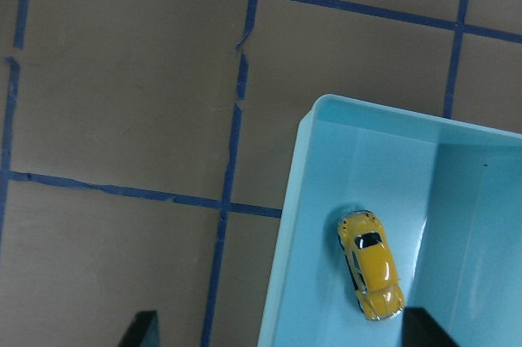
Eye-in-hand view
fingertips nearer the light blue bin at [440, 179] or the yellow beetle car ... the yellow beetle car
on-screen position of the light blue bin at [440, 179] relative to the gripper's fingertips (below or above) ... above
